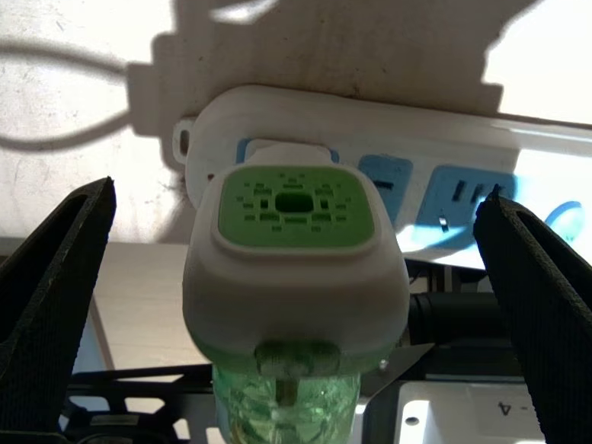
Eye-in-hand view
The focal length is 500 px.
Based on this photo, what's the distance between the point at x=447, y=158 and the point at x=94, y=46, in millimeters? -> 141 millimeters
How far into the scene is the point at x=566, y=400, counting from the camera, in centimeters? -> 9.1 centimeters
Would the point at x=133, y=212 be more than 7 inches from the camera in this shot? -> Yep
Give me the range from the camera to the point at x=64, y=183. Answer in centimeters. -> 22.7 centimeters
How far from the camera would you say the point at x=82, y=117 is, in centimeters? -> 20.7 centimeters
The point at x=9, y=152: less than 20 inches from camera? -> Yep
